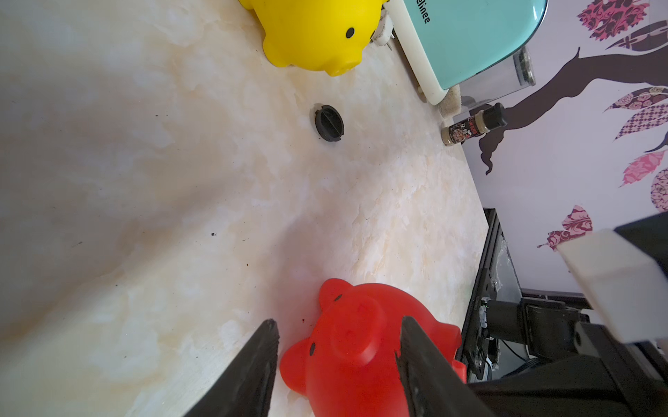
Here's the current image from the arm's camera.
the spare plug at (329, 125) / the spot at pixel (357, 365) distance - 7.9 inches
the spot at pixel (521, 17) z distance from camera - 11.9 inches
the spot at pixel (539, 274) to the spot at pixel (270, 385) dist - 33.9 inches
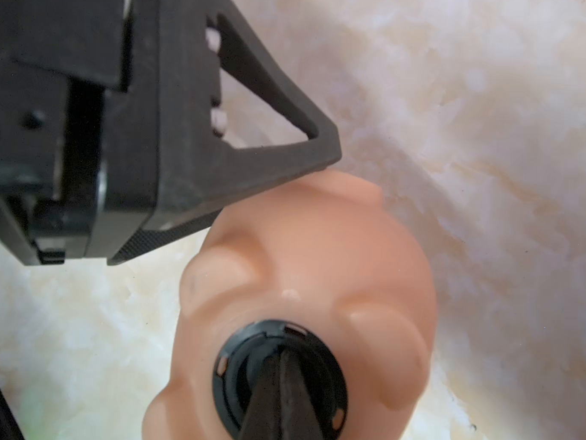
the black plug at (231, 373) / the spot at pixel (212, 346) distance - 0.4 inches
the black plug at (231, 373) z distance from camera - 3.4 inches
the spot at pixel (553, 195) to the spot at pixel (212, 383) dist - 8.2 inches
